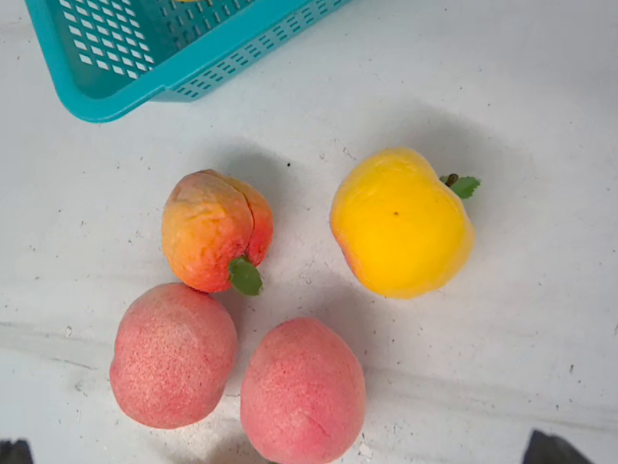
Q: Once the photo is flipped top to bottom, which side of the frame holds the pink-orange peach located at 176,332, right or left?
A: left
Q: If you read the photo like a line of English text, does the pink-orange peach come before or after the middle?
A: before
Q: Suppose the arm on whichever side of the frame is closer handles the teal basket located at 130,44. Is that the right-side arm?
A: no
